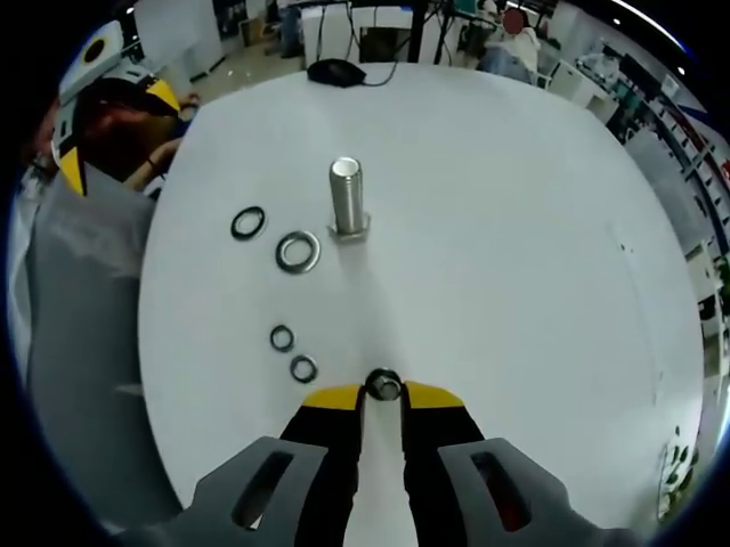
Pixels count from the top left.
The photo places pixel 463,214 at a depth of 0.20 m.
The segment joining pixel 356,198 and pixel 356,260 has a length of 0.05 m.
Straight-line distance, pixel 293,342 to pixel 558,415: 0.22 m.
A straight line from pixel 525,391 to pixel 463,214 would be 0.16 m long.
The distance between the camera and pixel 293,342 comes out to 0.15 m.
